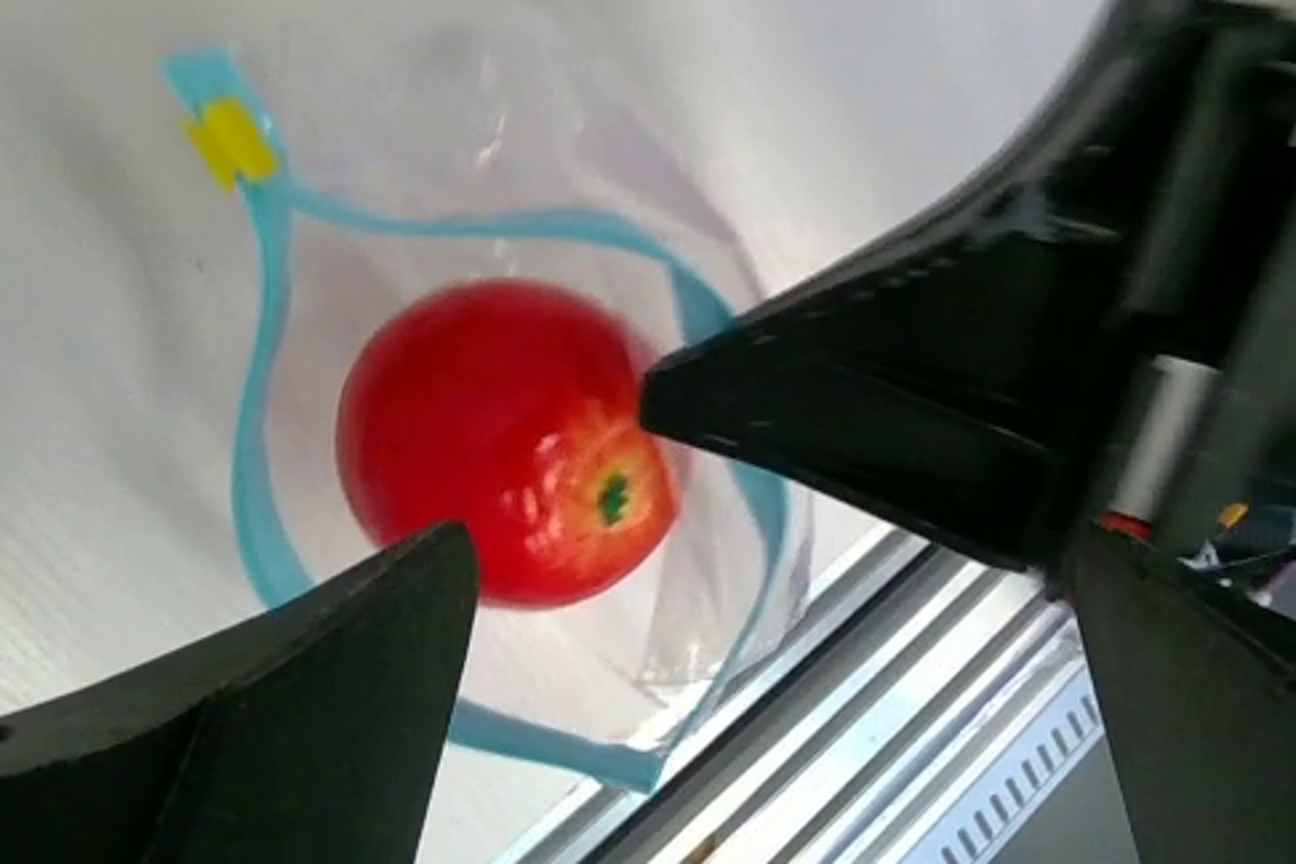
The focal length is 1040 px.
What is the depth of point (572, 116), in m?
0.353
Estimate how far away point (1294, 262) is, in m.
0.150
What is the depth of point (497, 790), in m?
0.357
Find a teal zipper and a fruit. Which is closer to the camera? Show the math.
Teal zipper: pixel (252, 433), depth: about 31.0 cm
Fruit: pixel (505, 441), depth: about 21.7 cm
Comparison: 21.7 < 31.0
Answer: fruit
